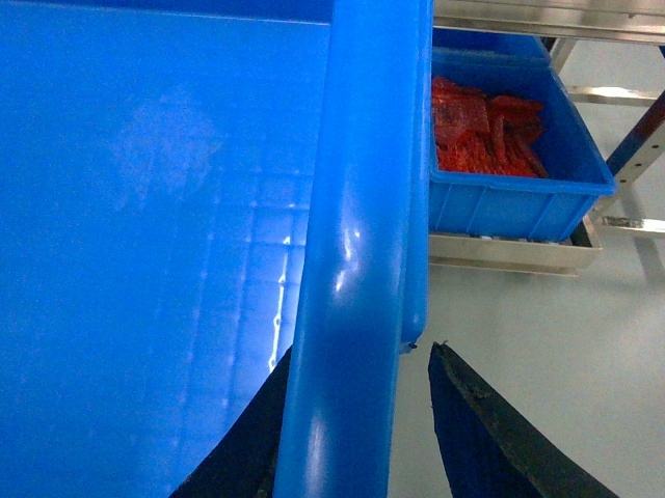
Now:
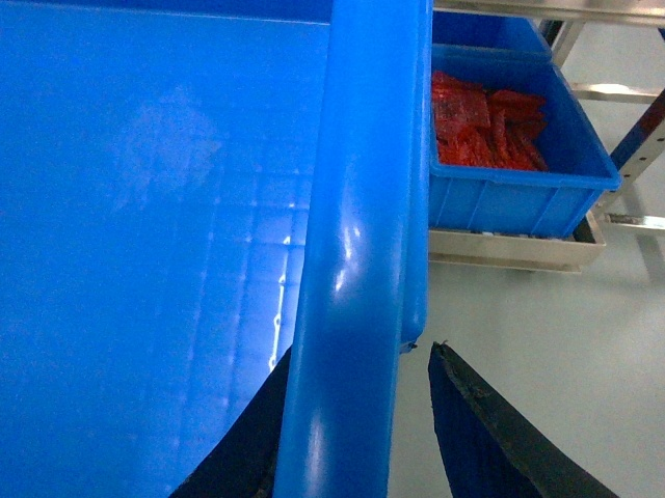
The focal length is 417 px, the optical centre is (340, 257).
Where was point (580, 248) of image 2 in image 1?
[577, 252]
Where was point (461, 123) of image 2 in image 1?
[461, 129]
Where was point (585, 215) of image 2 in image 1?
[582, 219]
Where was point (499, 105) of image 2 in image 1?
[498, 110]
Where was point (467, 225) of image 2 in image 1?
[466, 229]
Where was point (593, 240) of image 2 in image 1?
[590, 244]
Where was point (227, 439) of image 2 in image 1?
on the gripper
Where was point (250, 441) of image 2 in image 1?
on the gripper
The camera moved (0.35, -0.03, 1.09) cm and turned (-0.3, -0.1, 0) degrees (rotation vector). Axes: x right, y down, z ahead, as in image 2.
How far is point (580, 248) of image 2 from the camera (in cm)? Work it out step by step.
Match in image 1: (577, 252)
Lens distortion: small
With the camera's turn undone = (577, 252) rotated by (0.3, 0.1, 0) degrees = (578, 250)
Shift in x = 578 - 580 = -2 px, too small to triangulate
Depth by eye ~ 92.0 cm
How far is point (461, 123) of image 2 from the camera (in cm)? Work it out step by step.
Match in image 1: (461, 129)
Lens distortion: small
With the camera's turn undone = (461, 129) rotated by (0.3, 0.1, 0) degrees = (462, 127)
Shift in y = 127 - 123 = 4 px, too small to triangulate
Depth by eye ~ 96.2 cm
